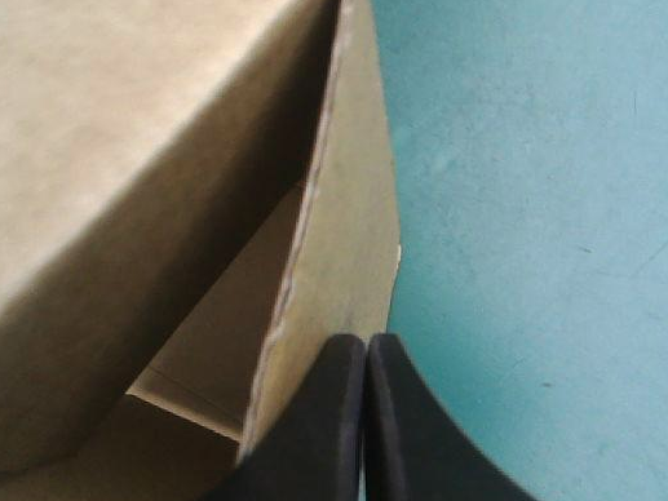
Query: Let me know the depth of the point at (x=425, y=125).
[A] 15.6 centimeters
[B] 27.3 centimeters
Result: [B] 27.3 centimeters
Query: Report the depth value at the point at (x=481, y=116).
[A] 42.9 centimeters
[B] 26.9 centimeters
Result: [B] 26.9 centimeters
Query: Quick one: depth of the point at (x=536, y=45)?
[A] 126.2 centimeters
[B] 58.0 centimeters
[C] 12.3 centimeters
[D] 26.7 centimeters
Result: [D] 26.7 centimeters
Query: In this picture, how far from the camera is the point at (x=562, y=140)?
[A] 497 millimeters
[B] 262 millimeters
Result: [B] 262 millimeters
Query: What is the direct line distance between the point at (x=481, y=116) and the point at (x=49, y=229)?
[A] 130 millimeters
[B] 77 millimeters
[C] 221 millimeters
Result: [C] 221 millimeters
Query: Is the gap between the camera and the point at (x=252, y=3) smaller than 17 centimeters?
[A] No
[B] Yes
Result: [B] Yes
